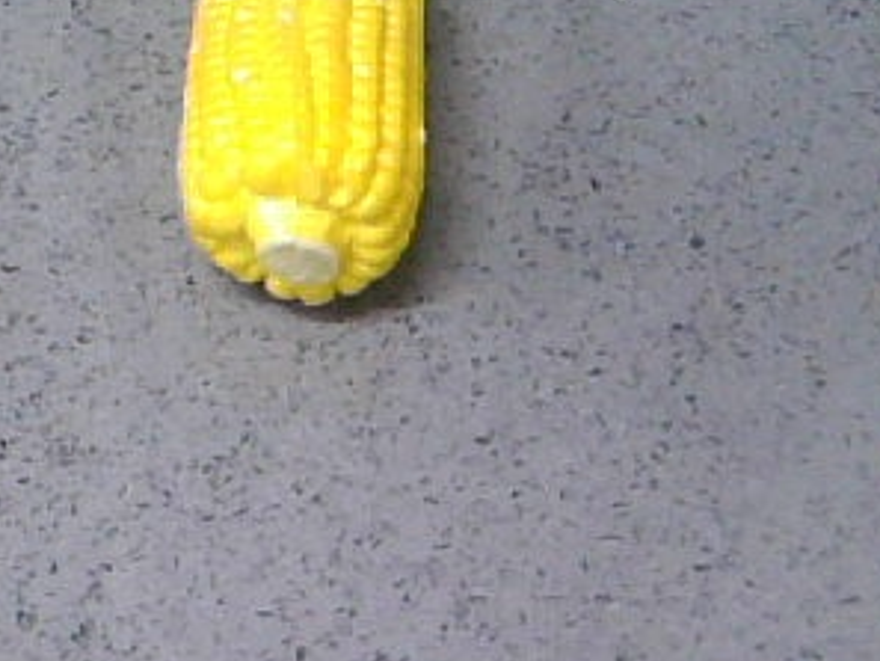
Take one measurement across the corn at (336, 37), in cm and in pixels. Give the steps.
Real size ≈ 4.9 cm
Edge pixels: (194, 37), (422, 37)
Apparent size = 422 − 194 = 228 px
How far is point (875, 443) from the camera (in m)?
0.300
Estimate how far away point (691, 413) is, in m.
0.304
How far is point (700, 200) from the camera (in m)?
0.334
